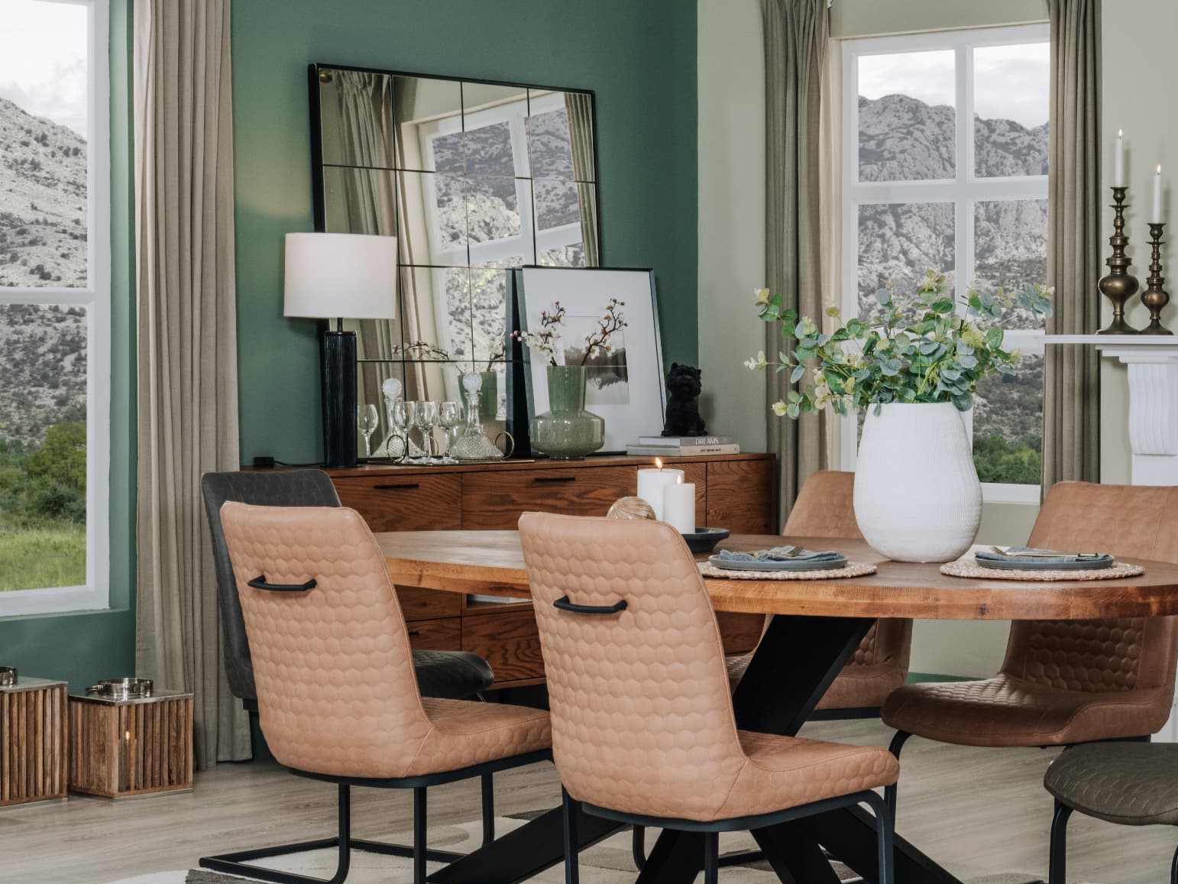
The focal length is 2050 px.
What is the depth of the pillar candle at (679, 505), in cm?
394.7
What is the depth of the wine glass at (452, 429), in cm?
679.7
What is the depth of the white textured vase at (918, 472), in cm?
377.9
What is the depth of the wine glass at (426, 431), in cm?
664.5
